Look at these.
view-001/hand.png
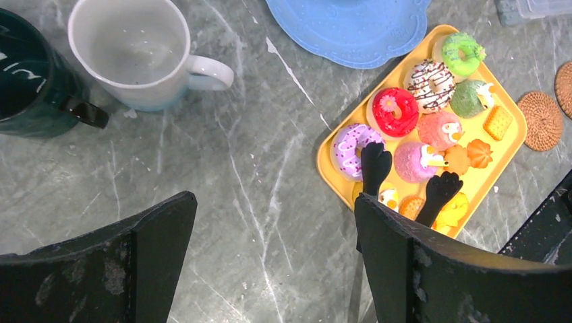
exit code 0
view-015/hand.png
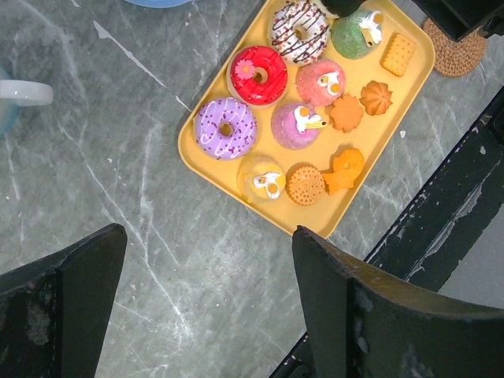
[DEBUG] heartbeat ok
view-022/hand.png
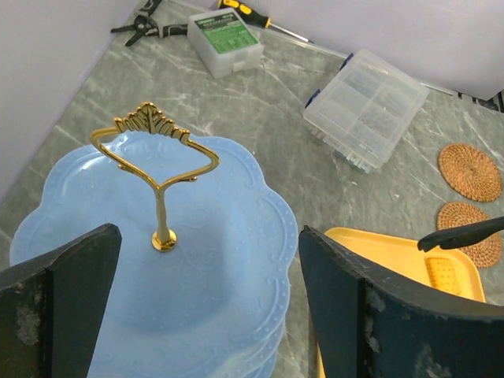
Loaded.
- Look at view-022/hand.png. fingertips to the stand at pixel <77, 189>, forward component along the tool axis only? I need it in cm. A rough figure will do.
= 5
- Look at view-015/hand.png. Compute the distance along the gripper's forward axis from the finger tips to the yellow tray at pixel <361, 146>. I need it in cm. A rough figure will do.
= 24
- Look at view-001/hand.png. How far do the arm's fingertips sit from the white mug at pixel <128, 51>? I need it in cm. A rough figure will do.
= 25
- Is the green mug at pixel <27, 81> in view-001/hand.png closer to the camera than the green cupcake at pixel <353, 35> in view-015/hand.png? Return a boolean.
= true
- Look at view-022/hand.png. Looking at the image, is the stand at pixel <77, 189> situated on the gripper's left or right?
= left
